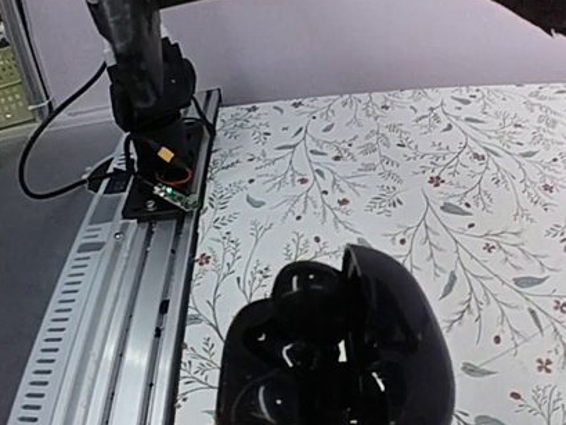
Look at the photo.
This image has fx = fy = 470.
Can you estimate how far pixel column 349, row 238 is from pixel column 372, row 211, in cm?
4.6 cm
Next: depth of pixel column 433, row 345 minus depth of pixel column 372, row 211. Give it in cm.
-37.7 cm
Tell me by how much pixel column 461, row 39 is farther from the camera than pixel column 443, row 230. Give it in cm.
25.3 cm
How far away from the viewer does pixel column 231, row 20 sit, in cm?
64.7 cm
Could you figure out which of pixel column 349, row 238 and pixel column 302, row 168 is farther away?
pixel column 302, row 168
